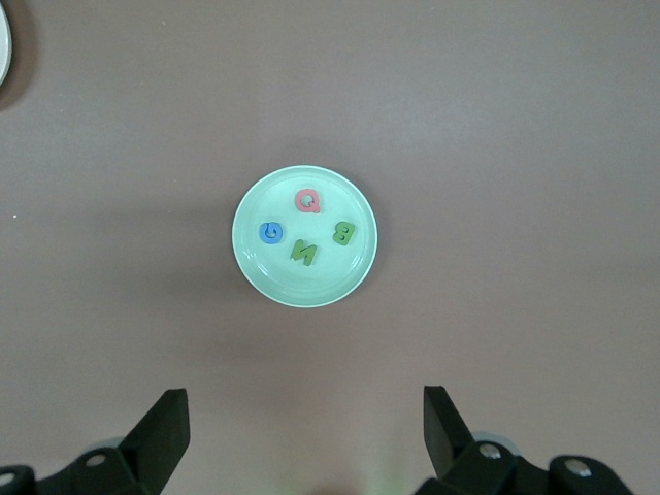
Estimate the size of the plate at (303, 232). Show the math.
True size: about 19.8 cm
Opposite edges: (232, 236), (376, 236)
Size in pixels = 376 - 232 = 144 px
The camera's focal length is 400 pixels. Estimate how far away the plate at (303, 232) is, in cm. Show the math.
Distance = focal length * true size / size in pixels = 400 * 19.8 / 144 = 55.0 cm
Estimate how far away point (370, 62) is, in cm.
51.6
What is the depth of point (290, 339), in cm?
60.9
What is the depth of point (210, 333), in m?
0.609
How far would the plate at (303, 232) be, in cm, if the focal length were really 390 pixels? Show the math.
Distance = focal length * true size / size in pixels = 390 * 19.8 / 144 = 53.6 cm
